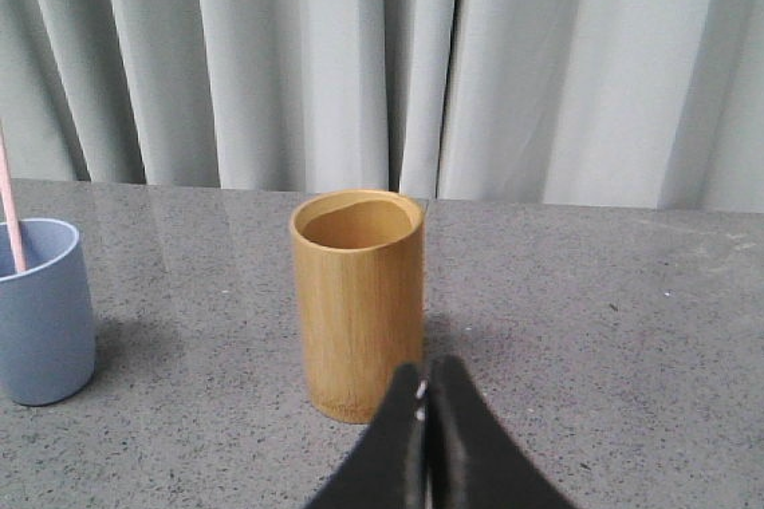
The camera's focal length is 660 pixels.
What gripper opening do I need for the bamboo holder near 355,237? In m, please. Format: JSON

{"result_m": 0.073}

